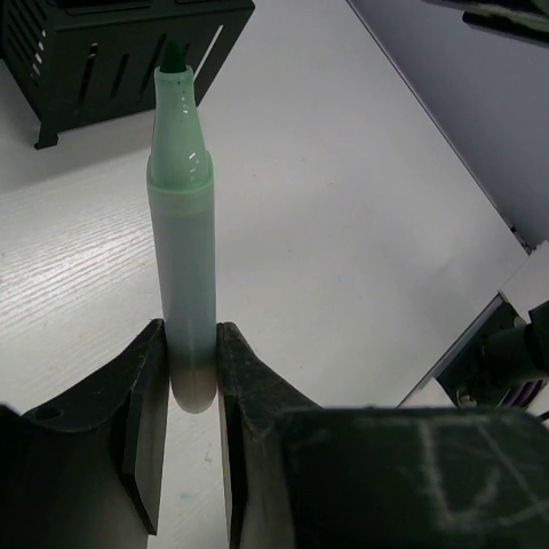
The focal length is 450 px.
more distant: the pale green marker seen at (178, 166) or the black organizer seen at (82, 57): the black organizer
